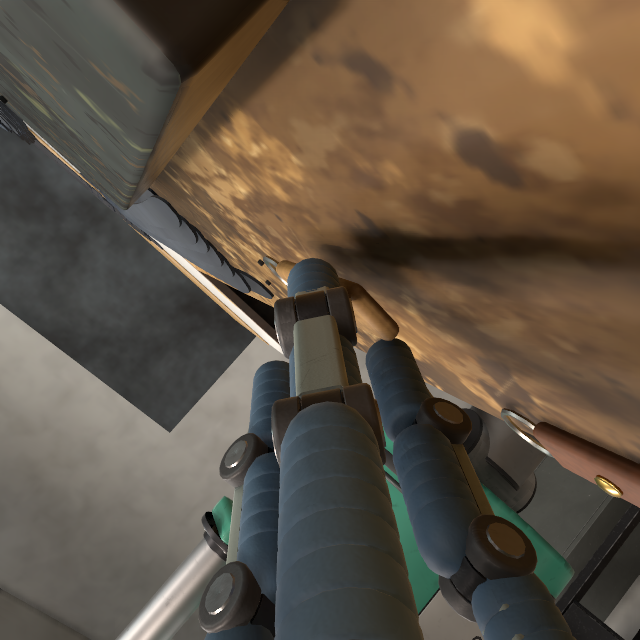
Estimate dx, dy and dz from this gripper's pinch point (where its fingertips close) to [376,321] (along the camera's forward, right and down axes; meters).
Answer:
(0.000, 0.015, -0.012)

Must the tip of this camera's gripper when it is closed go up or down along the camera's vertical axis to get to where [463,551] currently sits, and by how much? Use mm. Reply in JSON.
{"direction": "down", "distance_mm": 35}

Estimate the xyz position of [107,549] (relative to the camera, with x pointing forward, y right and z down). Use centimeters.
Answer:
(325.6, -121.9, 131.6)

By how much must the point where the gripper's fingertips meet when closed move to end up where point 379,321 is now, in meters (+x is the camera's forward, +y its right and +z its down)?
(0.001, 0.016, -0.012)

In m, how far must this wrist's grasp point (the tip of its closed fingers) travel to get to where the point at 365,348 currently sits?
0.204

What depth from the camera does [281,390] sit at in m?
0.174

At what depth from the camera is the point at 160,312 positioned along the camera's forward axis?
3156mm

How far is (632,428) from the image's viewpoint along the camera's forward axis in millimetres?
149

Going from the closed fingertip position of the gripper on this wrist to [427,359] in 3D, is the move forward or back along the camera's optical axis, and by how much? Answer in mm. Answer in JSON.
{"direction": "forward", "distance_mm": 88}

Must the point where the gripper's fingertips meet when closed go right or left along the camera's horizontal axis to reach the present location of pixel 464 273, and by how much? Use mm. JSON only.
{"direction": "right", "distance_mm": 34}

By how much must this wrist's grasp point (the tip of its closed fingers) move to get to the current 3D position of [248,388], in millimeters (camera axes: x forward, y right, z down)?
(3219, -430, 397)

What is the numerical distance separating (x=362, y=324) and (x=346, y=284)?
0.056ft

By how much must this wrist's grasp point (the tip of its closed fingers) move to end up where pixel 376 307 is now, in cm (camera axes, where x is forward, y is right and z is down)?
(0.0, 1.5, -1.7)

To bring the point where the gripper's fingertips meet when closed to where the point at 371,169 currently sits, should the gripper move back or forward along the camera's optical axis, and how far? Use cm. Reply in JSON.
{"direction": "back", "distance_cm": 4.2}

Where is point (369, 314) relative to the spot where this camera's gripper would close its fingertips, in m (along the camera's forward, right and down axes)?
(-0.001, 0.012, -0.014)

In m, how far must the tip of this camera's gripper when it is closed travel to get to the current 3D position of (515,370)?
0.060

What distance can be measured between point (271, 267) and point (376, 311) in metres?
0.091

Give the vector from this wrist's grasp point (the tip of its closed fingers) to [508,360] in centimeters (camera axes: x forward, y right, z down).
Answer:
(0.2, 5.6, 0.0)

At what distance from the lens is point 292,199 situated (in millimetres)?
206
